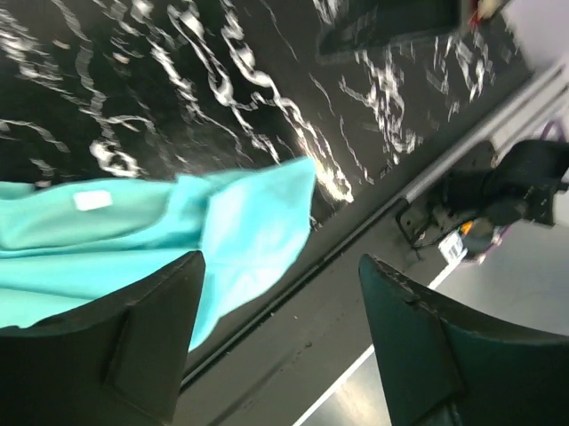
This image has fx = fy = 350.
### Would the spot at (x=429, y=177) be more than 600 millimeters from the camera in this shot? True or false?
false

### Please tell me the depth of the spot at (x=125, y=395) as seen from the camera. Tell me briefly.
Roughly 81 millimeters.

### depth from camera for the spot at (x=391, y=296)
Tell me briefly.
110 millimeters, roughly.

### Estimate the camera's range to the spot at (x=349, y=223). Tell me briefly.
Somewhere near 424 millimeters.

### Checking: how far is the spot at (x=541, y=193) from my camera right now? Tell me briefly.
332 millimeters, roughly.

